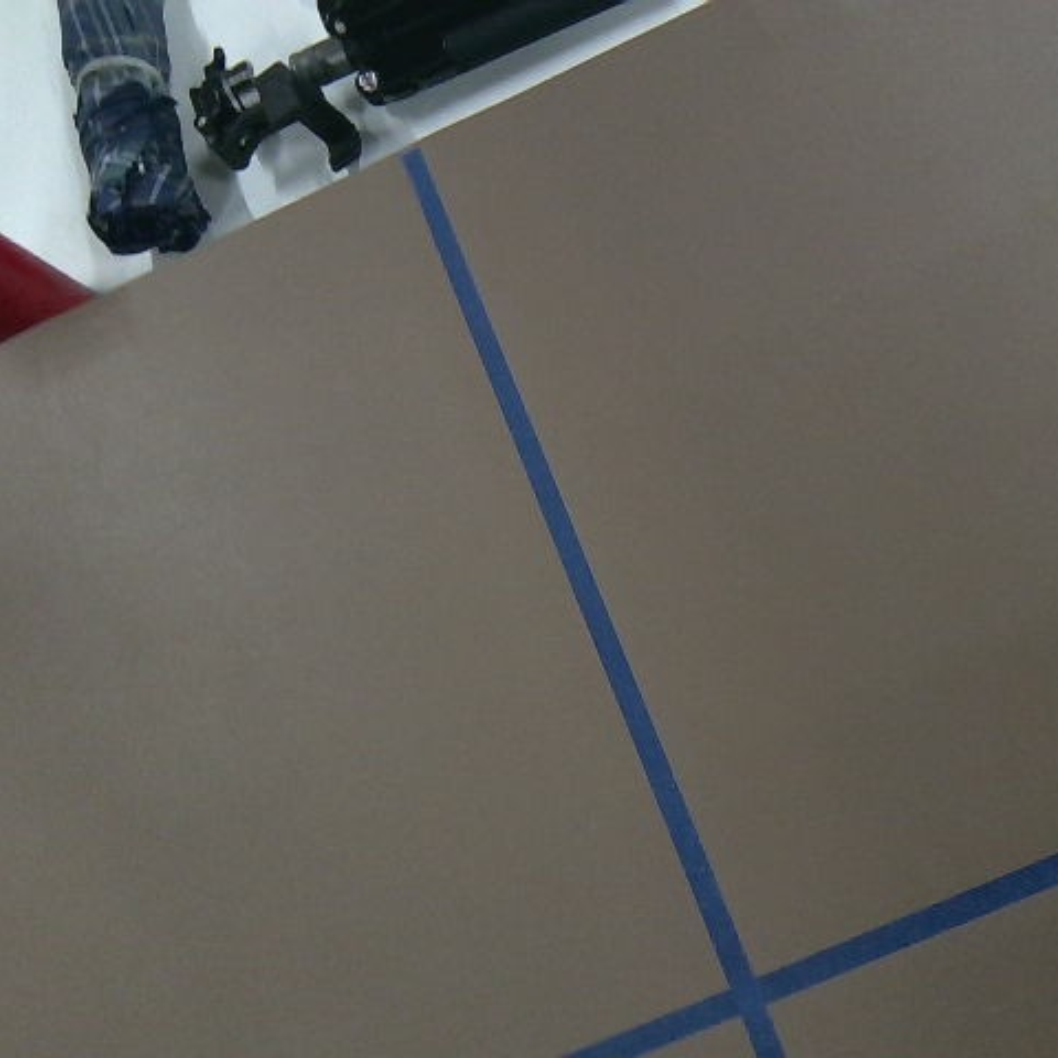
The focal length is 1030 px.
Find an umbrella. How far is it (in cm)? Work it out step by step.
Position in the image: (146, 208)
Opposite edges: (79, 132), (177, 116)
Apparent span = √((177 - 79)² + (132 - 116)²) = 99 px
True span ≈ 5.0 cm
Distance from the camera = focal length × true span / apparent span = 1030 × 5.0 / 99 = 52.0 cm
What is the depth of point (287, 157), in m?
0.560
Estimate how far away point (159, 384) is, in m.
0.465
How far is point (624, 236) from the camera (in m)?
0.456
